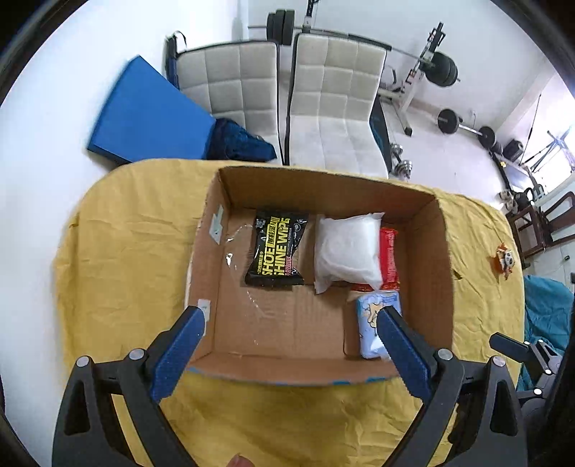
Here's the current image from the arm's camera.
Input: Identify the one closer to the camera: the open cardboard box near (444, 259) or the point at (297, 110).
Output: The open cardboard box near (444, 259), it seems.
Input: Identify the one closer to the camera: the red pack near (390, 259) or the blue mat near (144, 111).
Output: The red pack, it seems.
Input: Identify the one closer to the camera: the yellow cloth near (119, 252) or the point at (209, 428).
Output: The point at (209, 428), it seems.
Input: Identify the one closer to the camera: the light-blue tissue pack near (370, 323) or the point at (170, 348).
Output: The point at (170, 348), it seems.
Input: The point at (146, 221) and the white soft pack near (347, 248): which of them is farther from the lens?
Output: The point at (146, 221) is farther.
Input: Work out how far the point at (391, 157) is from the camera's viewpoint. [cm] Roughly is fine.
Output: Looks like 128 centimetres.
